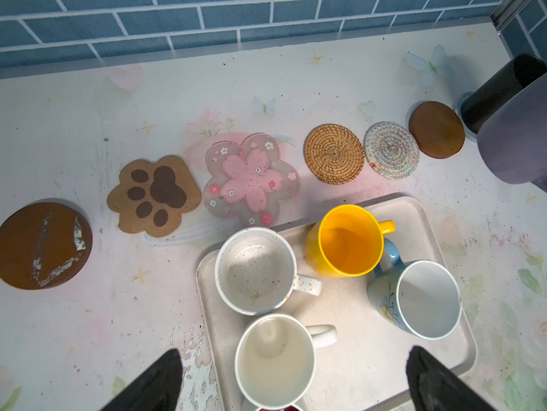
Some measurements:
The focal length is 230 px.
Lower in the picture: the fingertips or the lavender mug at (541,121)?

The fingertips.

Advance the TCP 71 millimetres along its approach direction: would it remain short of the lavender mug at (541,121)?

Yes.

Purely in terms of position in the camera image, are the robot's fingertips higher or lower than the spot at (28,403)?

Higher.

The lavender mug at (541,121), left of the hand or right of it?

Right.

